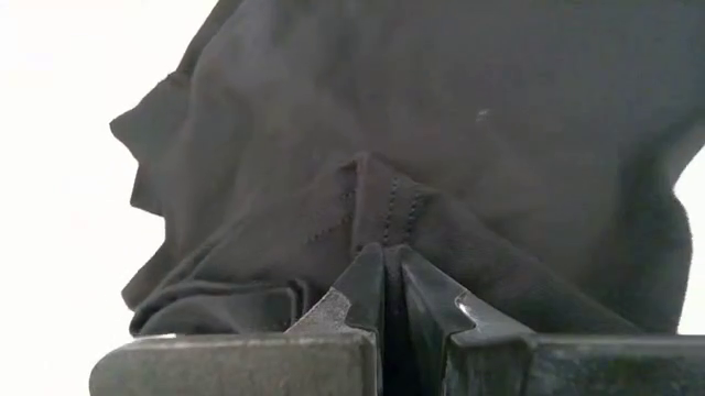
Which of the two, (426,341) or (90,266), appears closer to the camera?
(426,341)

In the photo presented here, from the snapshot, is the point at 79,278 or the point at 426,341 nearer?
the point at 426,341

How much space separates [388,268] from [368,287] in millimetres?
16

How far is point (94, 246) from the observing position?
25.0 cm

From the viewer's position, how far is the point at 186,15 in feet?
0.77

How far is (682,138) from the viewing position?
15.2 centimetres

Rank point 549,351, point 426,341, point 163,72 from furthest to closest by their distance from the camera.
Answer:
point 163,72
point 426,341
point 549,351

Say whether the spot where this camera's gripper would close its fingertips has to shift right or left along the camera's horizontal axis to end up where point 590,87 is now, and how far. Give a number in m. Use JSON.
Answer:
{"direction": "right", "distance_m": 0.097}

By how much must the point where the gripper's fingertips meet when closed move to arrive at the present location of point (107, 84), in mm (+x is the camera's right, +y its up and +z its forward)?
(-187, 103, 141)

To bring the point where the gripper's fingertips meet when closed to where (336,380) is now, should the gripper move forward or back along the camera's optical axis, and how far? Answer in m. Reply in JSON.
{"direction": "back", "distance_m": 0.073}

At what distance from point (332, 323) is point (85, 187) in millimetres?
272

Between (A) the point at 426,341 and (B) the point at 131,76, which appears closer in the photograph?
(A) the point at 426,341

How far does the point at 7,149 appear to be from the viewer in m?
0.28

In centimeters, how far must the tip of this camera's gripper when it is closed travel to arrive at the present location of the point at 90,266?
24.4

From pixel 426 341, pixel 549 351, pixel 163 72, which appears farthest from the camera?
pixel 163 72

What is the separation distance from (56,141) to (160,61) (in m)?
0.11

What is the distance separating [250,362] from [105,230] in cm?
26.9

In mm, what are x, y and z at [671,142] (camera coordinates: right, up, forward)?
(137, 26, 153)

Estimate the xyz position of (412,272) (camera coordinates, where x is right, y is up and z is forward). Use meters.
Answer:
(0.014, -0.017, 0.085)

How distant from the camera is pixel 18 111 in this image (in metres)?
0.27

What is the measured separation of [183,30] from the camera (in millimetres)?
235

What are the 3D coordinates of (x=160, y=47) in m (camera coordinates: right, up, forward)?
(-0.132, 0.105, 0.239)

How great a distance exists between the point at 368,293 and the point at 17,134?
339 millimetres

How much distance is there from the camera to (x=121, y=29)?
0.25m

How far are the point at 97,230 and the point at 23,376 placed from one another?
0.13 m

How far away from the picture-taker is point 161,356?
0.116ft

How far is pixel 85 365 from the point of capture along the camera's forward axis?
246mm
